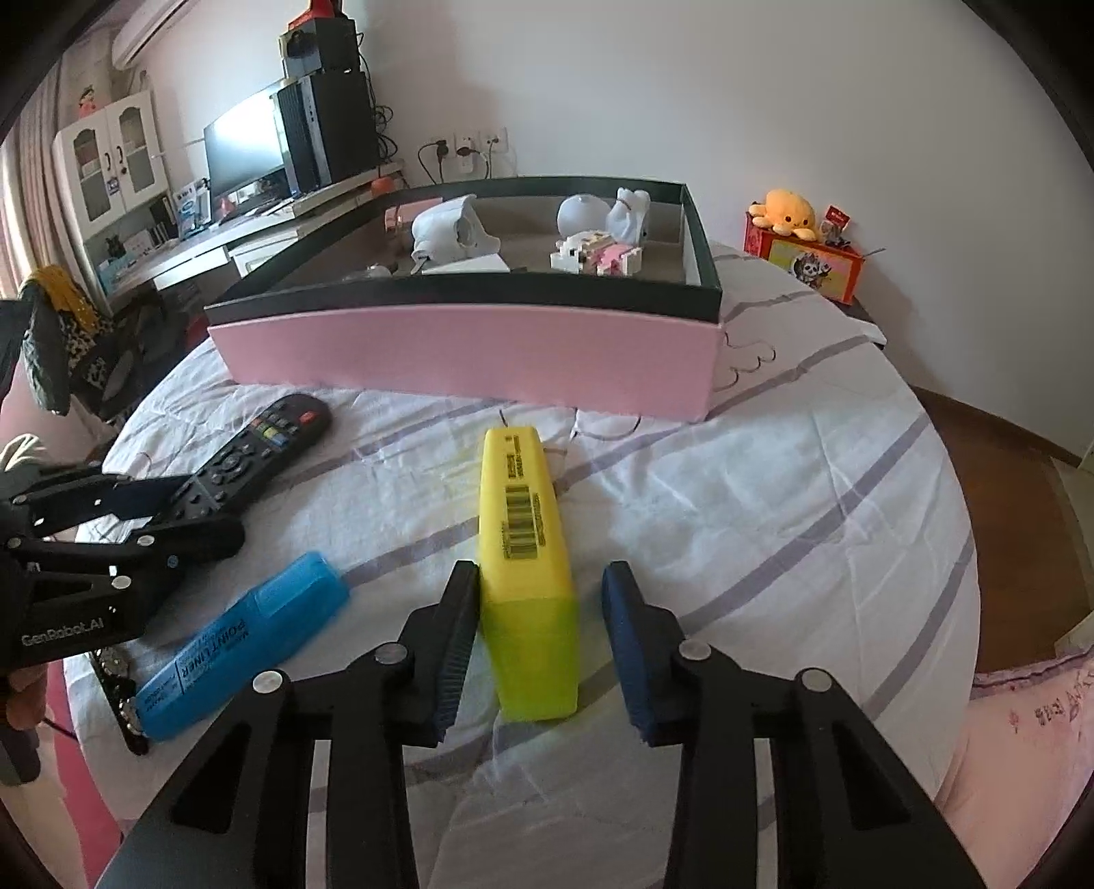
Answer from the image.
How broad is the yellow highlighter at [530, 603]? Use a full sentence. Measured across, the yellow highlighter at [530, 603] comes to 2.2 cm.
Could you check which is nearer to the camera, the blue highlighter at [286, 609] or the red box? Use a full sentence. Of the blue highlighter at [286, 609] and the red box, the camera is closer to the blue highlighter.
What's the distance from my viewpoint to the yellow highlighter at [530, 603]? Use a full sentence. The distance from the camera to the yellow highlighter at [530, 603] is 9.4 cm.
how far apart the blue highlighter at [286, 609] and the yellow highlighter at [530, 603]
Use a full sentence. As the crow flies, the blue highlighter at [286, 609] to the yellow highlighter at [530, 603] is 7.7 cm.
